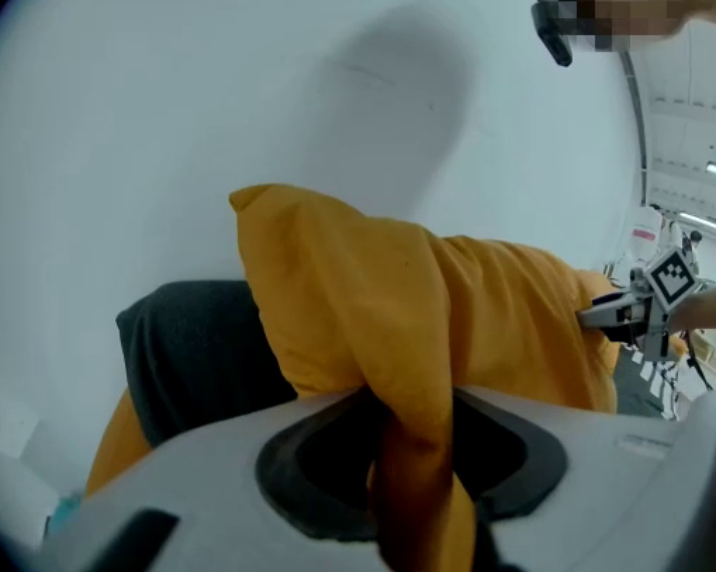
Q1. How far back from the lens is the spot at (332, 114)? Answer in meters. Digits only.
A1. 0.210

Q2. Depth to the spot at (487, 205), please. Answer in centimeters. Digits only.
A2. 33.2

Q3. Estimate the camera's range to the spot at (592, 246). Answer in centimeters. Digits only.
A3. 68.6

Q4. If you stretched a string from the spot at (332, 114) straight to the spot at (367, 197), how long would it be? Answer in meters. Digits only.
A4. 0.109

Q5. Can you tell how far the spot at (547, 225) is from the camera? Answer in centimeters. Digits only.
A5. 43.3

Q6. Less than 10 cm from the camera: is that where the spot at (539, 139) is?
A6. nope

